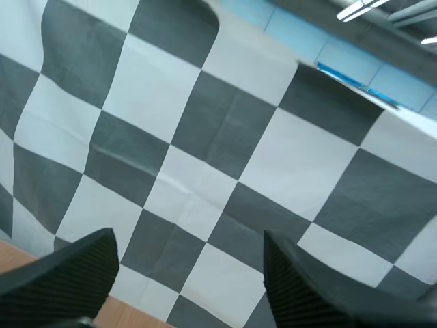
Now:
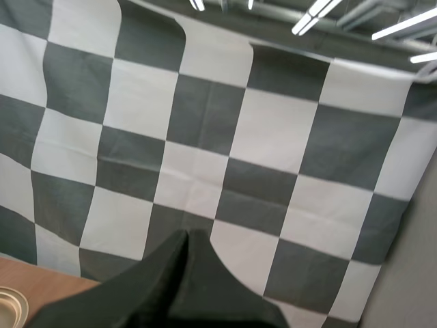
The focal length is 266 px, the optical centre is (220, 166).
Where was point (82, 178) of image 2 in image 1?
[70, 163]
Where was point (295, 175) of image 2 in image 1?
[309, 222]
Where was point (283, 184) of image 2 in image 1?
[291, 227]
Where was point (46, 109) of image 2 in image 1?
[40, 76]
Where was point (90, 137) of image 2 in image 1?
[85, 120]
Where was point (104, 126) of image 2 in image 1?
[102, 112]
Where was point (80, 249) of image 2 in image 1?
[56, 238]
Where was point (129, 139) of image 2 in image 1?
[129, 132]
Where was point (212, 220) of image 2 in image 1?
[204, 242]
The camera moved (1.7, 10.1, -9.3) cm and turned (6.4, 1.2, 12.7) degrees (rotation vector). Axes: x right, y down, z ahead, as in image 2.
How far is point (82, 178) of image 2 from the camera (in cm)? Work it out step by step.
Match in image 1: (70, 163)
Lens distortion: small
Corrected for the turn = (70, 163) rotated by (-6.4, -1.2, -12.7) degrees = (67, 227)
Disparity in y = 227 − 178 = 49 px
Pixels from centre = 227 − 166 = 61 px
Depth = (focal length × move down − pixels from centre × move ahead) / disparity = (266 × 10.1 − 61 × (-9.3)) / 49 = (2686.6 − (-567.3)) / 49 = 3253.9 / 49 = 66.4 cm
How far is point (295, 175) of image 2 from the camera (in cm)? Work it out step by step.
Match in image 1: (309, 222)
Lens distortion: small
Corrected for the turn = (309, 222) rotated by (-6.4, -1.2, -12.7) degrees = (319, 232)
Disparity in y = 232 − 175 = 57 px
Pixels from centre = 232 − 166 = 66 px
Depth = (focal length × move down − pixels from centre × move ahead) / disparity = (266 × 10.1 − 66 × (-9.3)) / 57 = (2686.6 − (-613.8)) / 57 = 3300.4 / 57 = 57.9 cm
